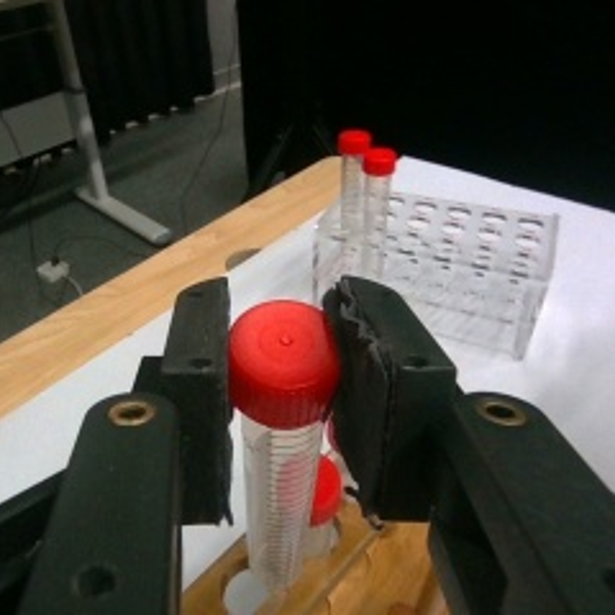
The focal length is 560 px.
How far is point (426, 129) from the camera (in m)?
1.258
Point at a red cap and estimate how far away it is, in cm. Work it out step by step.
Position in the image: (285, 360)
Edge pixels: (284, 301), (284, 426)
Span in the image = 426 − 301 = 125 px
True span ≈ 2.0 cm
Depth = focal length × true span ÷ span in the image = 560 × 2.0 ÷ 125 = 9.0 cm
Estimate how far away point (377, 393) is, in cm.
7.4
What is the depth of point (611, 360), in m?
0.375
